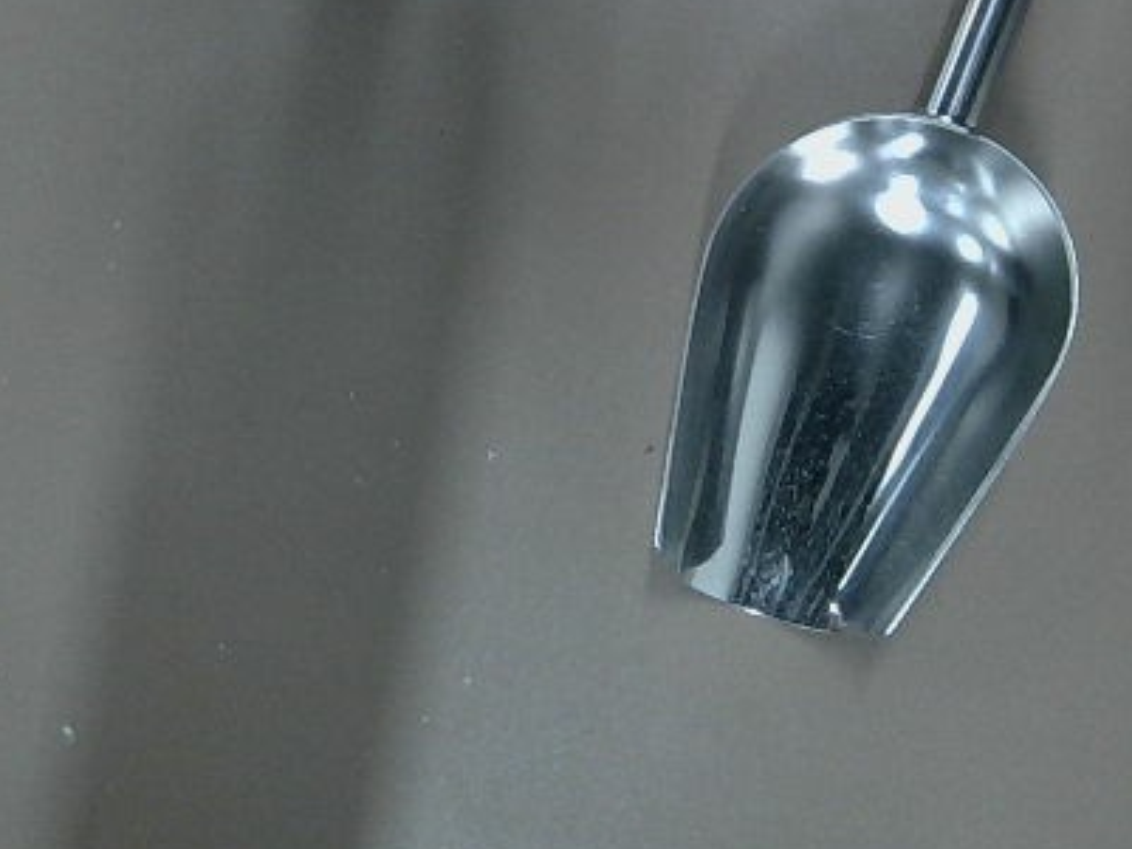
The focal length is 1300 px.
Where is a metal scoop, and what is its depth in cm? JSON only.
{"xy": [884, 306], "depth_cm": 35.3}
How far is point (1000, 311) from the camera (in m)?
0.346
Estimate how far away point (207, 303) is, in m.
0.375
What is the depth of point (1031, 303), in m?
0.343
